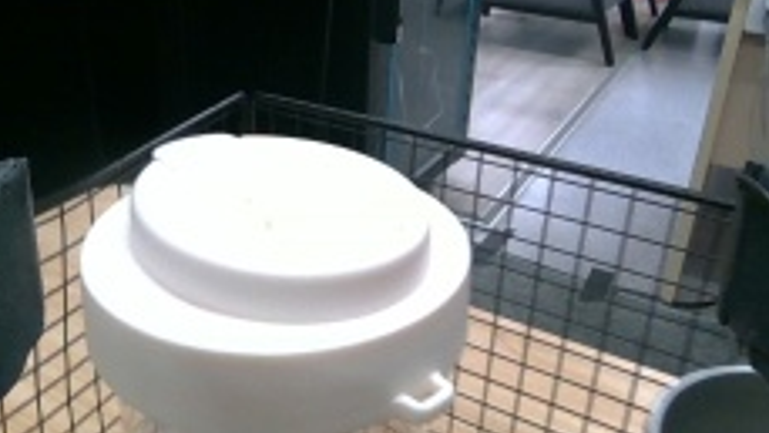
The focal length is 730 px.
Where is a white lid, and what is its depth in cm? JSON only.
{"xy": [277, 260], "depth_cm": 13.4}
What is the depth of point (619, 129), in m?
2.375
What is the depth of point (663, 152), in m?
2.210
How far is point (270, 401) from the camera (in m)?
0.127
